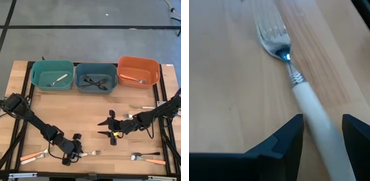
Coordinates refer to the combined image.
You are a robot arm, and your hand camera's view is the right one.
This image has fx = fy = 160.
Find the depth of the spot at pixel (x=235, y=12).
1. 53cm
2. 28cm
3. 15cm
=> 3.
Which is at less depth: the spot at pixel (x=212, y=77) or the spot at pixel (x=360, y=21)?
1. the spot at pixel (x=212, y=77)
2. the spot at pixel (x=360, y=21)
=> 1.
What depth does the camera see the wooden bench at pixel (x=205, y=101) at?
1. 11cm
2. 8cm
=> 1.
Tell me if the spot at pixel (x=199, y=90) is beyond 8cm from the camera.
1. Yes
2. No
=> 1.
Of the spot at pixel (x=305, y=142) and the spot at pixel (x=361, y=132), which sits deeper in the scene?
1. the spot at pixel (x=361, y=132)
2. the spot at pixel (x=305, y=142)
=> 2.
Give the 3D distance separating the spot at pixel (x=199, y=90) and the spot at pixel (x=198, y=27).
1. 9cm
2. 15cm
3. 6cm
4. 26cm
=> 3.
